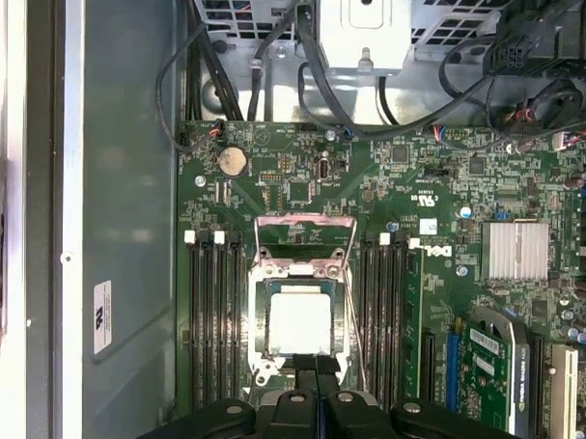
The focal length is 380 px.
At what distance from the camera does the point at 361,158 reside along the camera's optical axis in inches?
11.20

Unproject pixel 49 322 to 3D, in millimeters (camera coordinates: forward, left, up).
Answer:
(131, 84, -36)

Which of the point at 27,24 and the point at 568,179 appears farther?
the point at 568,179

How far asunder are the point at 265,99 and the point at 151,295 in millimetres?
167

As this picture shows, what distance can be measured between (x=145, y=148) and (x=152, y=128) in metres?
0.017

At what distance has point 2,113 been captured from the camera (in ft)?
0.987

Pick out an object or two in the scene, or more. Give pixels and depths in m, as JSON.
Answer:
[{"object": "cpu", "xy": [298, 321], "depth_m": 0.276}, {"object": "motherboard", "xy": [440, 181], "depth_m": 0.285}]

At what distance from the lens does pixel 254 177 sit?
28.3cm

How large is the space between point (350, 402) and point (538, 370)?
0.812 feet

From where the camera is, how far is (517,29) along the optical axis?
0.202 metres

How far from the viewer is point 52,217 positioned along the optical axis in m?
0.131

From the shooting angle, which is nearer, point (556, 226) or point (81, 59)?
point (81, 59)

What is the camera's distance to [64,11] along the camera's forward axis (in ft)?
0.426

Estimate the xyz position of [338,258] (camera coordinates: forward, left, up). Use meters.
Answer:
(0.283, -0.034, -0.029)

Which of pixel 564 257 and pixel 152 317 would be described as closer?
pixel 152 317

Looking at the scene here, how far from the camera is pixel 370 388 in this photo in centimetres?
28.4

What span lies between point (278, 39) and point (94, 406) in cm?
26.2

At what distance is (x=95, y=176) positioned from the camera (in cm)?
16.3
